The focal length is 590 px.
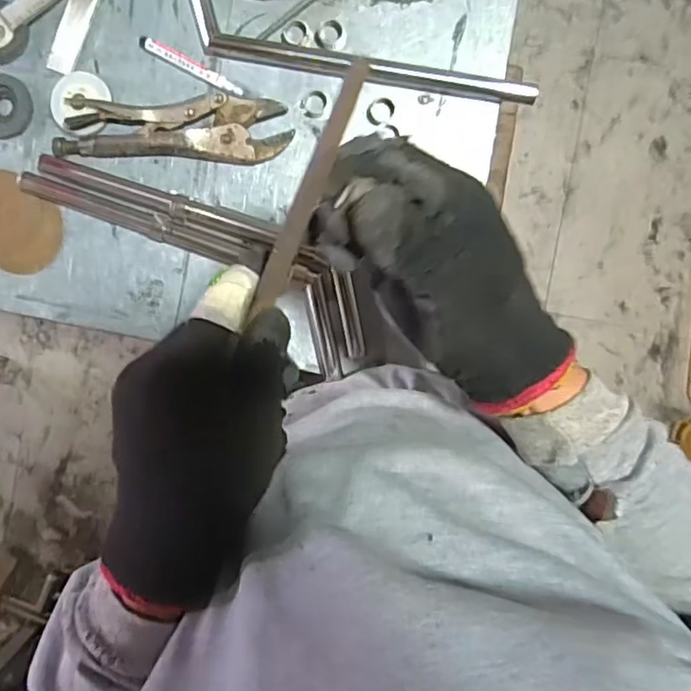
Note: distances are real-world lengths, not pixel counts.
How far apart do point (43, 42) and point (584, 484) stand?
594 millimetres

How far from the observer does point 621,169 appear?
1.392m

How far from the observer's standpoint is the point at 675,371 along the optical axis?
4.842 feet

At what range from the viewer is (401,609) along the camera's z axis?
0.246 meters

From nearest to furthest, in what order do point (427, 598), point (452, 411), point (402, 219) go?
point (427, 598), point (402, 219), point (452, 411)

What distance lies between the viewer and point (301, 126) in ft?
1.753

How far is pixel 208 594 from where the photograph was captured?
0.308 m

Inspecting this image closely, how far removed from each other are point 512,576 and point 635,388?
1.307 metres

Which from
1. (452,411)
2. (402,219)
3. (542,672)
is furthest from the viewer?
(452,411)

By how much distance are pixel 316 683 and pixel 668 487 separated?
0.720ft

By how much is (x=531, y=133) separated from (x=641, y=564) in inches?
50.86

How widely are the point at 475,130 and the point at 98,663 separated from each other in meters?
0.489

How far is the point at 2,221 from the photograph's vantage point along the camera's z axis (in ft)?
1.801

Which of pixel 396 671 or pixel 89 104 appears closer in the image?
pixel 396 671

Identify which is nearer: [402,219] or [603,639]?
[603,639]

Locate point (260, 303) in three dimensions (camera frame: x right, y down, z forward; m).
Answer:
(-0.046, -0.024, 0.305)

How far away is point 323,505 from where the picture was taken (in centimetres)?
32.7

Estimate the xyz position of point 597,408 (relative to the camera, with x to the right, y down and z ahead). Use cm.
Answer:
(13.3, 3.1, 33.6)

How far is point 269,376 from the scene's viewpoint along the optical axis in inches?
12.02

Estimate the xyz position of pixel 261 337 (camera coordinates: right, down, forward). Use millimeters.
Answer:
(-45, -6, 303)

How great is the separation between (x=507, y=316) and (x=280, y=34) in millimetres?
380

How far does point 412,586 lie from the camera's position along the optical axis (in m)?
0.260
